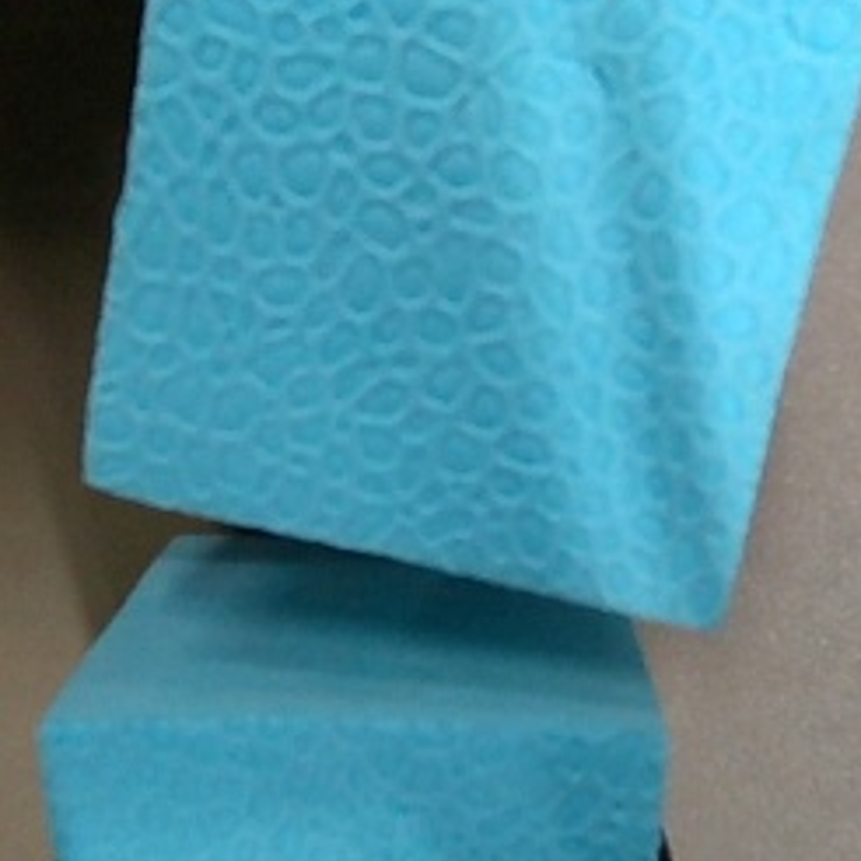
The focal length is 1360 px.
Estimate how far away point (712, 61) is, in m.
0.106
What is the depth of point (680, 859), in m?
0.189
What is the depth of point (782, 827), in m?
0.186
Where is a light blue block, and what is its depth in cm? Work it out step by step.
Pixel: (491, 138)
Edge pixels: (134, 146), (806, 283)
Size in the image = √((806 − 134)² + (283 − 146)²) = 686 px
True size ≈ 5.7 cm
Distance = focal length × true size / size in the image = 1360 × 5.7 / 686 = 11.3 cm
